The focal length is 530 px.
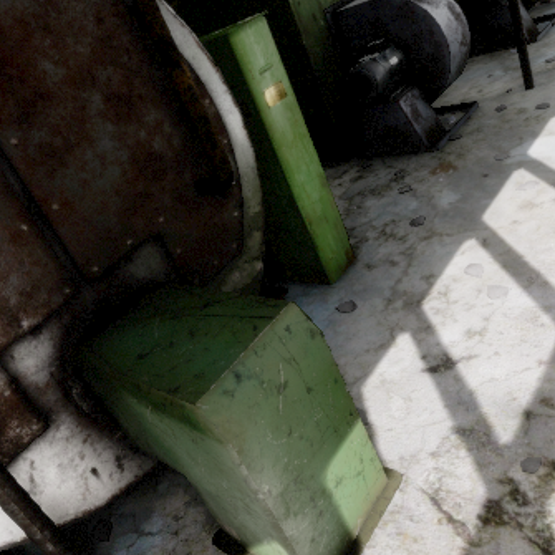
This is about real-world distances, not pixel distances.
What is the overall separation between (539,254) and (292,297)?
7.17 feet

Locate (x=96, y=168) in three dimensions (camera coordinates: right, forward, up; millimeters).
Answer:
(-1137, 3245, 693)

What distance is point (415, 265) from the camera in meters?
4.86

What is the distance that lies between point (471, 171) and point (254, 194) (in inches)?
116

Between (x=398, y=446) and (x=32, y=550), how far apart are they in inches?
104

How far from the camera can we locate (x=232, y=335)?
2581 mm

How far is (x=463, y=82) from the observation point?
871 cm

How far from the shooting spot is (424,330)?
411 cm

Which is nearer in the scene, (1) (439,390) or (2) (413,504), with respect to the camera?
(2) (413,504)

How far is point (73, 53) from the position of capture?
3069mm

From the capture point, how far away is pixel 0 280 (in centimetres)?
291

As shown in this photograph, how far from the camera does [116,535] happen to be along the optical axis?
11.9ft

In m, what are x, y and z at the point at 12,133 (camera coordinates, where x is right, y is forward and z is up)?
(-1.49, 2.87, 0.81)

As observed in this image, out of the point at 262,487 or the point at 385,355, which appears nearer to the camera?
the point at 262,487

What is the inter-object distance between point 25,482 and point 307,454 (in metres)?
1.75

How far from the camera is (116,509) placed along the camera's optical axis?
12.5 ft

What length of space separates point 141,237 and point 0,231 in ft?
2.93

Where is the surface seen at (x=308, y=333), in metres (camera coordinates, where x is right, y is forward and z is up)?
(0.15, 2.61, -0.26)

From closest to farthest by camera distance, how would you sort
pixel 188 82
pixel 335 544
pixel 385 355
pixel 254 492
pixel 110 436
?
pixel 254 492 → pixel 335 544 → pixel 188 82 → pixel 110 436 → pixel 385 355

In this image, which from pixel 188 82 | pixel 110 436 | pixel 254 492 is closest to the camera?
pixel 254 492

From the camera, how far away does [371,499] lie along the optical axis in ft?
10.0

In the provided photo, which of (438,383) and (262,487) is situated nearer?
(262,487)

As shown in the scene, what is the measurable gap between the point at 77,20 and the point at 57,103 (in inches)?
21.0
